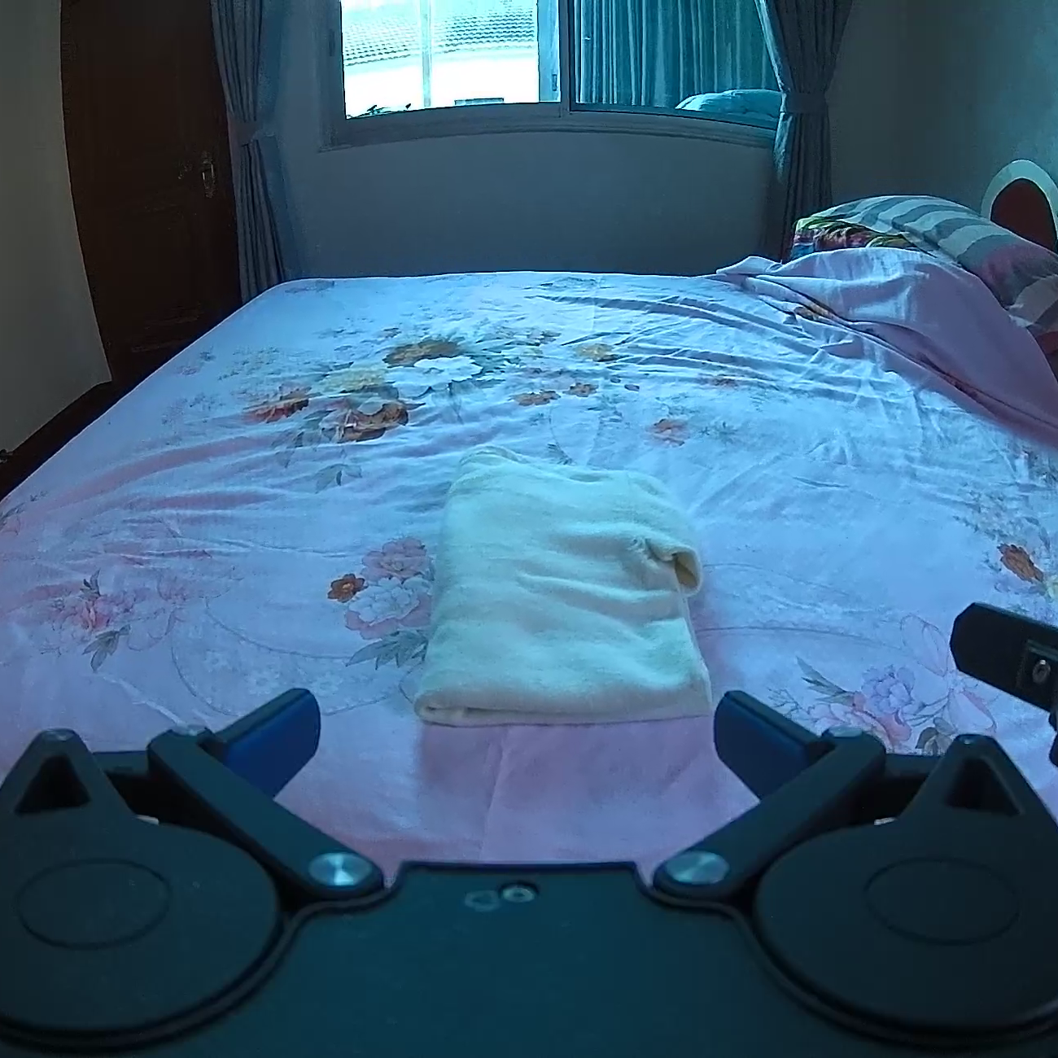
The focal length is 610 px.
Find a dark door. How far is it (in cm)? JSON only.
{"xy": [145, 179], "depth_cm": 178.4}
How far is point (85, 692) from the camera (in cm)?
38.8
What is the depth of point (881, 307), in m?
0.88
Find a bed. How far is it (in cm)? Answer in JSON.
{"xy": [780, 455], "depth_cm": 63.3}
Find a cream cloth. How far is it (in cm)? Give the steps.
Pixel: (564, 589)
Edges: (434, 586), (699, 586)
Size in the image = 699 - 434 = 265 px
Actual size: about 19.4 cm
Distance from the camera = focal length * actual size / size in the image = 610 * 19.4 / 265 = 44.7 cm
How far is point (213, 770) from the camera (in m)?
0.08
